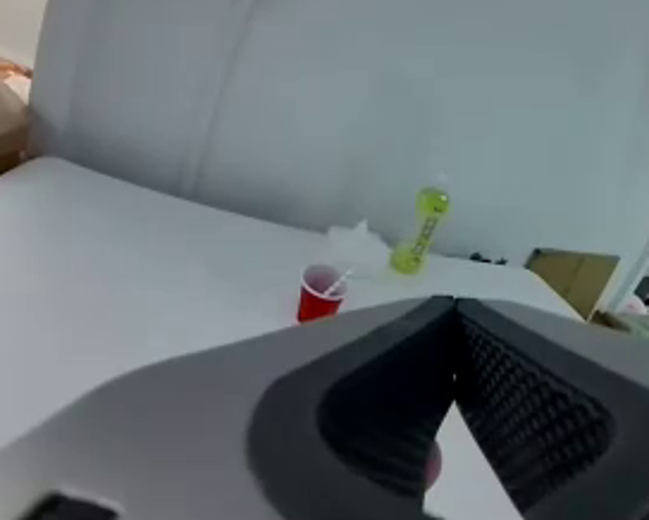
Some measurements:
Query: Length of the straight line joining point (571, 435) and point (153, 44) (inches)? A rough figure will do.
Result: 30 inches
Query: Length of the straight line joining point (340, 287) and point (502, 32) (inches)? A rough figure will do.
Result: 26 inches
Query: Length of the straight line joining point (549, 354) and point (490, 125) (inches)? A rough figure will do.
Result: 35 inches
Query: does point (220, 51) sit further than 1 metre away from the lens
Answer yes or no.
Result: No
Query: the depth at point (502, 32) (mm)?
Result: 639 millimetres
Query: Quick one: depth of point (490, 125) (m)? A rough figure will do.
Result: 0.79 metres
